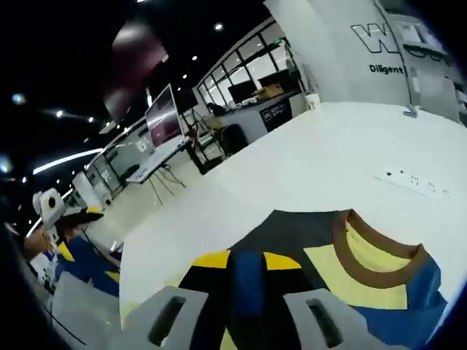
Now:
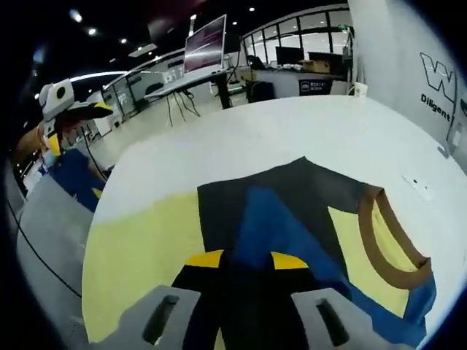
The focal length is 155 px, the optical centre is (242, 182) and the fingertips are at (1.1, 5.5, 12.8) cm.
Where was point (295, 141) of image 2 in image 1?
[267, 190]
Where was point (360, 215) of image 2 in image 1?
[335, 243]
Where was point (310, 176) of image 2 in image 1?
[285, 225]
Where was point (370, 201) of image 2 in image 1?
[342, 226]
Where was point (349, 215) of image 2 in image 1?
[324, 248]
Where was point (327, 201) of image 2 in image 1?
[303, 243]
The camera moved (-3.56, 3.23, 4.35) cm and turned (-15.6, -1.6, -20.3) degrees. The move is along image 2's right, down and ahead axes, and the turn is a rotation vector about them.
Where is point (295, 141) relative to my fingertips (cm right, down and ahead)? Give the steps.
Same point in image 1: (267, 190)
Lens distortion: too large to triangulate
Estimated depth ≈ 26.0 cm
Right of the camera ≈ 9.6 cm
Down from the camera ≈ -7.4 cm
Offset = (right, down, depth) - fingertips = (9.6, -7.4, 26.0) - (1.1, 5.5, 12.8) = (8.5, -12.9, 13.2) cm
Between the fingers? no
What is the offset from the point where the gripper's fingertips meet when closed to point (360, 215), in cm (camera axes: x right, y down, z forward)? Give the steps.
Same point in image 1: (335, 243)
Lens distortion: too large to triangulate
Estimated depth ≈ 13.4 cm
Right of the camera ≈ 13.2 cm
Down from the camera ≈ 3.7 cm
Offset = (right, down, depth) - fingertips = (13.2, 3.7, 13.4) - (1.1, 5.5, 12.8) = (12.1, -1.8, 0.6) cm
Between the fingers? no
